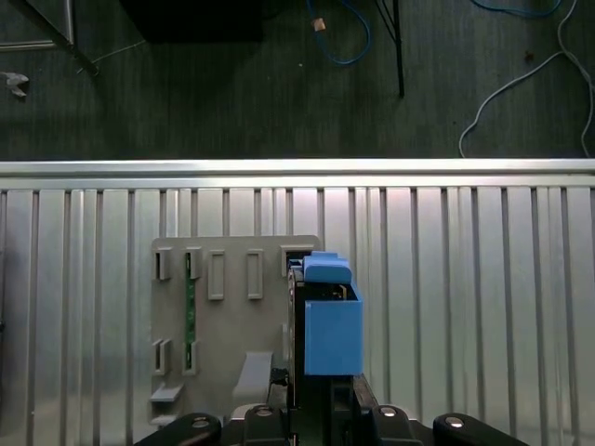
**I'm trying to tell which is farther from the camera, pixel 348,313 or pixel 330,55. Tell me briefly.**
Pixel 330,55 is further away.

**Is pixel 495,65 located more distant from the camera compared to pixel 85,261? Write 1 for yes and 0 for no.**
1

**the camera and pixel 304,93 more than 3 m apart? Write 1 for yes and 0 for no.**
0

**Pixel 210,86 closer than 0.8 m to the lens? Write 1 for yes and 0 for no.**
0

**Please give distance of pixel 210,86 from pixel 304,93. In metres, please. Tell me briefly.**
Just about 0.33 m.

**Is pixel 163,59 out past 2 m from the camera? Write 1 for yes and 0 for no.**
0

